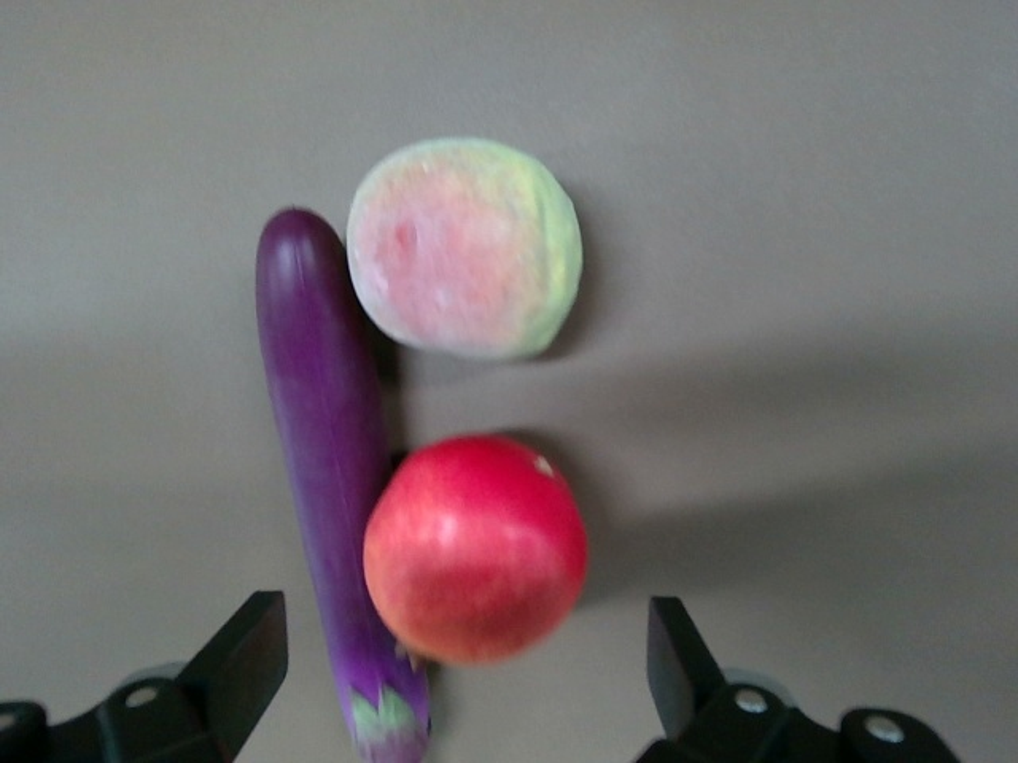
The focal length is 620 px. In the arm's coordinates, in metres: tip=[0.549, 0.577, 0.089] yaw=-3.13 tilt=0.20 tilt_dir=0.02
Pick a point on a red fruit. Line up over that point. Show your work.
Red fruit: pixel (474, 549)
Spot straight below the gripper: (487, 580)
Error right in the picture: about -0.004 m
Error up in the picture: about 0.010 m
Picture right, in the arm's axes = (cos(yaw), sin(yaw)) = (cos(-3.13), sin(-3.13)) = (-1.000, -0.012)
Picture up, in the arm's axes = (-sin(yaw), cos(yaw)) = (0.012, -1.000)
Move = error right * picture right + error up * picture up = -0.004 * (-1.000, -0.012) + 0.010 * (0.012, -1.000) = (0.004, -0.010) m
Goal = tip + move = (0.549, 0.577) + (0.004, -0.010) = (0.553, 0.567) m
Distance to move = sqrt(0.004^2 + (-0.010)^2) = 0.011 m
Already lined up (within 0.02 m)? 0.011 < 0.02, so yes
